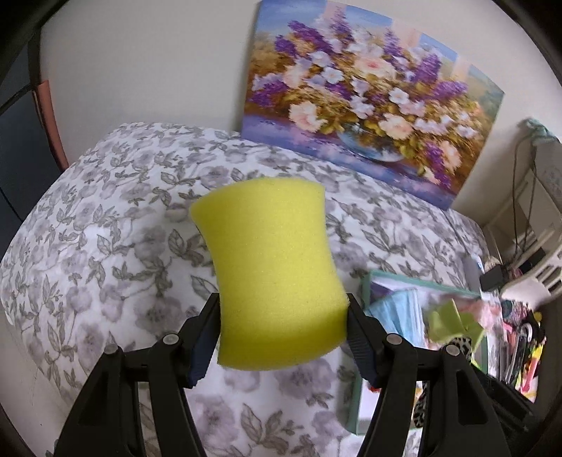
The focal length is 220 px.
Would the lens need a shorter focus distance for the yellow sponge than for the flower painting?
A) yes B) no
A) yes
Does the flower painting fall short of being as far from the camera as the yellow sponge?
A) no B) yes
A) no
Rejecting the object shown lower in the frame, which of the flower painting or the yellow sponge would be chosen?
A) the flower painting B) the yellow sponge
A) the flower painting
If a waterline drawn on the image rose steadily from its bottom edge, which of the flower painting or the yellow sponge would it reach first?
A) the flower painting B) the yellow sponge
B) the yellow sponge
